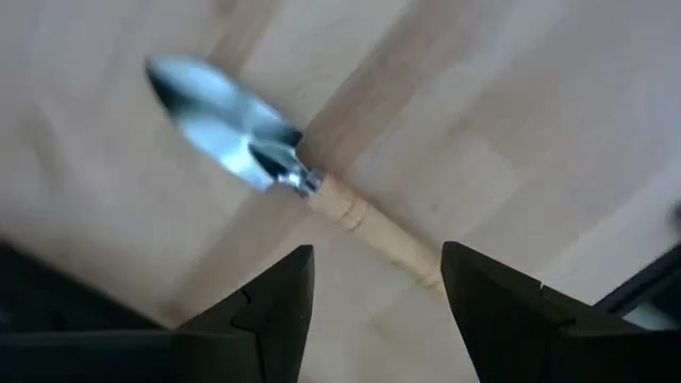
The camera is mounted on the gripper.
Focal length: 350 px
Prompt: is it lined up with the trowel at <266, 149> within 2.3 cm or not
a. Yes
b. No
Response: b

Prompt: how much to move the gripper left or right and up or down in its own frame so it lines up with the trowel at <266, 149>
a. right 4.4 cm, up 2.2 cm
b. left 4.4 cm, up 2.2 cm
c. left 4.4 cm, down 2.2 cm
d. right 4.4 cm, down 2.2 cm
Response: b

